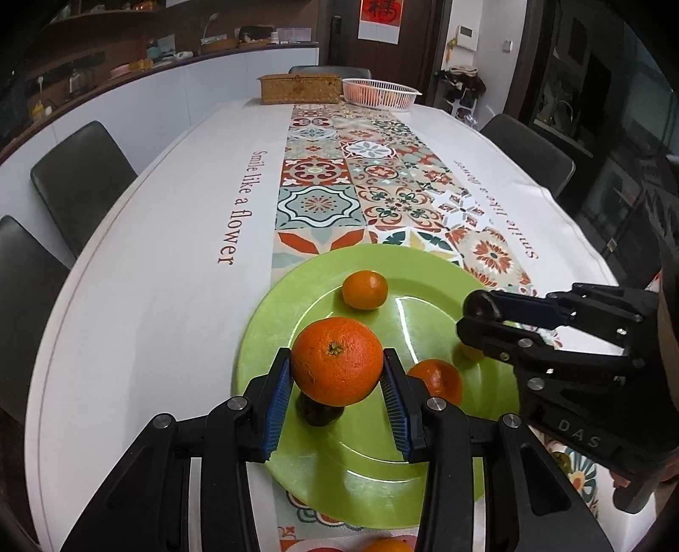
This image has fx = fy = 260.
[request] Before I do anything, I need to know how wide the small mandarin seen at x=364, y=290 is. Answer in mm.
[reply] 35 mm
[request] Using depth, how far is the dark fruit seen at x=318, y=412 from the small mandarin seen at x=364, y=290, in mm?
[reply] 91 mm
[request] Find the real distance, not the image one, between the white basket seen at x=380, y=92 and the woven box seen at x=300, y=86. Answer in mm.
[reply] 249 mm
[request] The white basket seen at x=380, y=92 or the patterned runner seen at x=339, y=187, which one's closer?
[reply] The patterned runner
